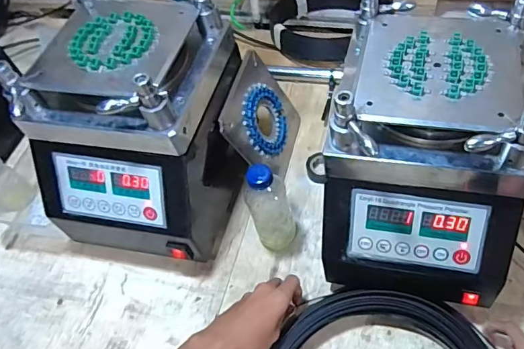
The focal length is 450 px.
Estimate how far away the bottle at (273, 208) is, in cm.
62.9
